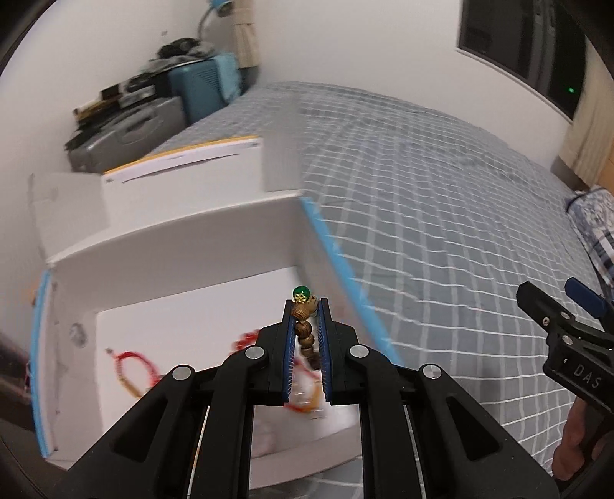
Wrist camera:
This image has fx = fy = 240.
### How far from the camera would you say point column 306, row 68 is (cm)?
~91.5 cm.

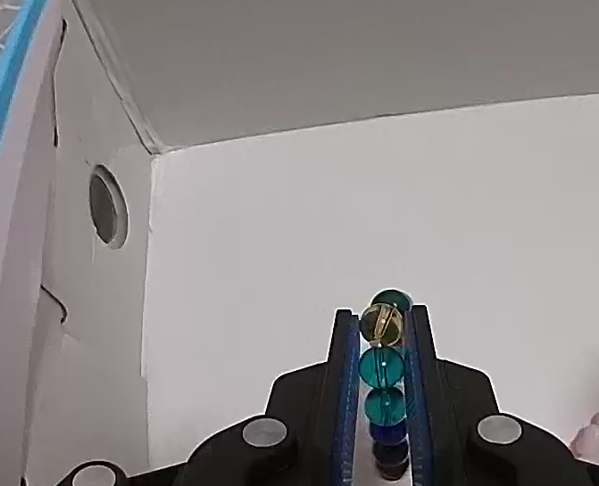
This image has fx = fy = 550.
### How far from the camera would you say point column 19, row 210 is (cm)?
~13.9 cm.

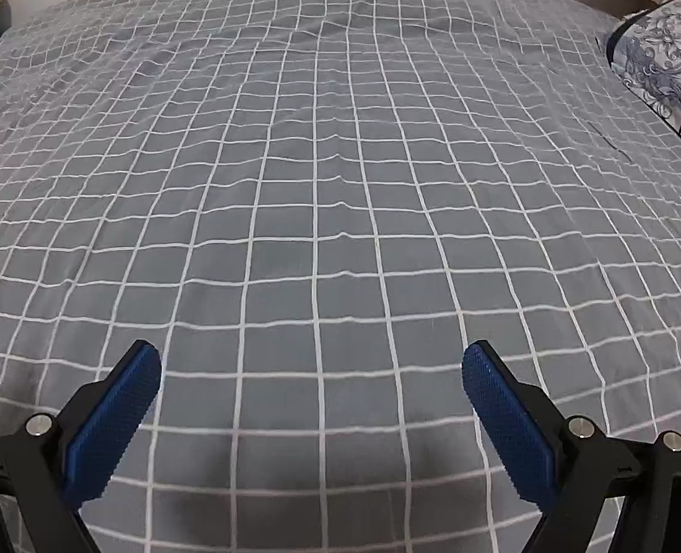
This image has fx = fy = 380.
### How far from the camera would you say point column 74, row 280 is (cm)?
~25.8 cm.

